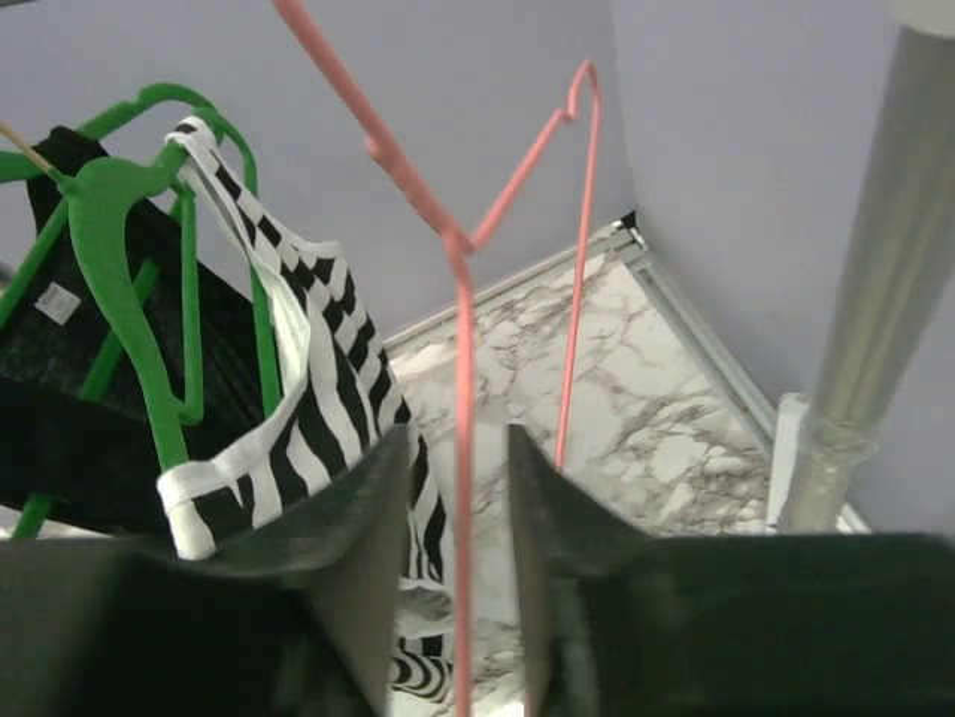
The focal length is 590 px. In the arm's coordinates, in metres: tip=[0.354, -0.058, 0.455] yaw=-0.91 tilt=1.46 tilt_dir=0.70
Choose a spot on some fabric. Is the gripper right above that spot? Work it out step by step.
Fabric: at (51, 339)
Where the gripper would land: (631, 654)
Gap right in the picture: about -0.280 m
Gap up in the picture: about 0.137 m
Picture right, in the arm's axes = (cos(yaw), sin(yaw)) = (cos(-0.91), sin(-0.91)) = (0.614, -0.790)
Picture up, in the arm's axes = (-sin(yaw), cos(yaw)) = (0.790, 0.614)
Move = gap right * picture right + gap up * picture up = -0.280 * (0.614, -0.790) + 0.137 * (0.790, 0.614) = (-0.064, 0.305) m
Goal = tip + move = (0.354, -0.058) + (-0.064, 0.305) = (0.290, 0.247) m
Length of the move = sqrt((-0.064)^2 + 0.305^2) = 0.312 m
Lined up (within 0.02 m)? 0.312 >= 0.02, so no
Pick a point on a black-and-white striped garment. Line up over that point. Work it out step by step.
Black-and-white striped garment: at (343, 399)
Where the gripper would land: (631, 654)
Gap right in the picture: about -0.129 m
Gap up in the picture: about 0.116 m
Picture right, in the arm's axes = (cos(yaw), sin(yaw)) = (cos(-0.91), sin(-0.91)) = (0.614, -0.790)
Picture up, in the arm's axes = (-sin(yaw), cos(yaw)) = (0.790, 0.614)
Move = gap right * picture right + gap up * picture up = -0.129 * (0.614, -0.790) + 0.116 * (0.790, 0.614) = (0.012, 0.173) m
Goal = tip + move = (0.354, -0.058) + (0.012, 0.173) = (0.366, 0.115) m
Length of the move = sqrt(0.012^2 + 0.173^2) = 0.173 m
Lined up before moving (within 0.02 m)? 0.173 >= 0.02, so no
